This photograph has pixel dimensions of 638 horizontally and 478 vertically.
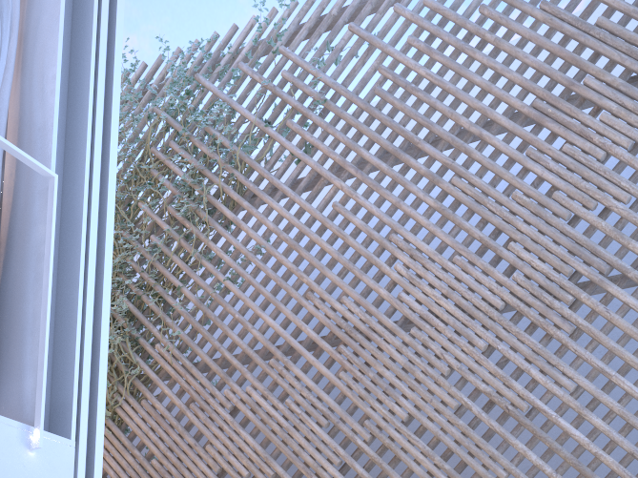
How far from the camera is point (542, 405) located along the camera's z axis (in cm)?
290

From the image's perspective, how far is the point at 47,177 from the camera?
1721 mm

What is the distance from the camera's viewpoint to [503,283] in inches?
127

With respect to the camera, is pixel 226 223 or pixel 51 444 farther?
pixel 226 223

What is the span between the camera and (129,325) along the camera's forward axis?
160 inches

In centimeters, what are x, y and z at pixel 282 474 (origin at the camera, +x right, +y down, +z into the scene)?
(-16, 91, 327)

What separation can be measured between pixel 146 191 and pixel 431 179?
152 cm

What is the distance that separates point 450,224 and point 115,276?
1.94m

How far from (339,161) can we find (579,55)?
1.02 meters

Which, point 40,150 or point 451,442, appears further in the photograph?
point 451,442

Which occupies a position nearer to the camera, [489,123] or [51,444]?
[51,444]

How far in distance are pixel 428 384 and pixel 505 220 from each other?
27.3 inches

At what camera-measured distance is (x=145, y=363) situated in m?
3.94

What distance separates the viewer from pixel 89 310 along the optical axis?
5.58 feet

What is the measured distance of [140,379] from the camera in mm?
3955

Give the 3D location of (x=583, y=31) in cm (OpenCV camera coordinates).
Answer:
(102, -73, 362)

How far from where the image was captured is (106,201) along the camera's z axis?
6.11ft

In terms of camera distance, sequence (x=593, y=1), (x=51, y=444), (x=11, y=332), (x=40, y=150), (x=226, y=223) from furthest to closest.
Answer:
1. (x=226, y=223)
2. (x=593, y=1)
3. (x=40, y=150)
4. (x=11, y=332)
5. (x=51, y=444)

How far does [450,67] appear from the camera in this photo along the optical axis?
384 cm

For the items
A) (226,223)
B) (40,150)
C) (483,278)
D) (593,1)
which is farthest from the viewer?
(226,223)

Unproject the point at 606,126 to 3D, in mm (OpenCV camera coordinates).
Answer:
(1070, -385, 3356)

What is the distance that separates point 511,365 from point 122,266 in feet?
6.75

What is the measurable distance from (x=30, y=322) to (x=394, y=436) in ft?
5.97
